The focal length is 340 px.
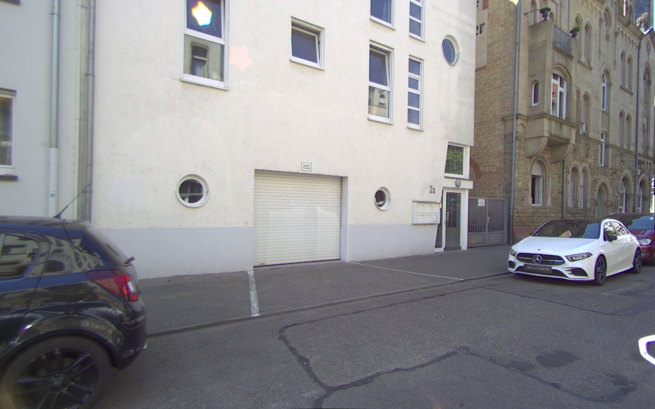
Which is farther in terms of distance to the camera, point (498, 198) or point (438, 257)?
point (498, 198)

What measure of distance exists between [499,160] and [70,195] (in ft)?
49.4

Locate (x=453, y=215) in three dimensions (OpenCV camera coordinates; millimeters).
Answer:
(4692, 305, 12710)

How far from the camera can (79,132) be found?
19.8ft

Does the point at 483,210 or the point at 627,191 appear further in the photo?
the point at 627,191

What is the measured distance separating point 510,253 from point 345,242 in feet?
13.7

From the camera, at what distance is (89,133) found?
241 inches

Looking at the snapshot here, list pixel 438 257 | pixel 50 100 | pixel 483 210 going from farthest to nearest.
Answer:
pixel 483 210 → pixel 438 257 → pixel 50 100

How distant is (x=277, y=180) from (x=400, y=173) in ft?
13.3

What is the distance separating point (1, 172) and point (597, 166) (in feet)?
82.3

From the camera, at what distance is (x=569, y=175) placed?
17852 mm

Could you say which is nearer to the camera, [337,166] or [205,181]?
[205,181]

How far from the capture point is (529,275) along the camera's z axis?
307 inches

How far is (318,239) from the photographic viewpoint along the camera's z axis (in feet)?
30.4

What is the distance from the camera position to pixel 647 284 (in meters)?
7.04

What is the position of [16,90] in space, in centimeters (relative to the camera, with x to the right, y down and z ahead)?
(-516, -184, 553)

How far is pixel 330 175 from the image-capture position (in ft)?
31.1

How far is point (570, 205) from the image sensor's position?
17677 millimetres

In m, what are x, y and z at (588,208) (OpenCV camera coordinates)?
(14.58, 0.07, 18.91)

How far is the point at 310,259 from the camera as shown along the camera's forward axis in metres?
9.08

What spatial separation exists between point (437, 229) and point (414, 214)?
314 cm

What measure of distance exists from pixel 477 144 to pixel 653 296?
35.1ft

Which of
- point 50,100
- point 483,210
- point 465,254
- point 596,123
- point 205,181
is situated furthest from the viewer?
point 596,123
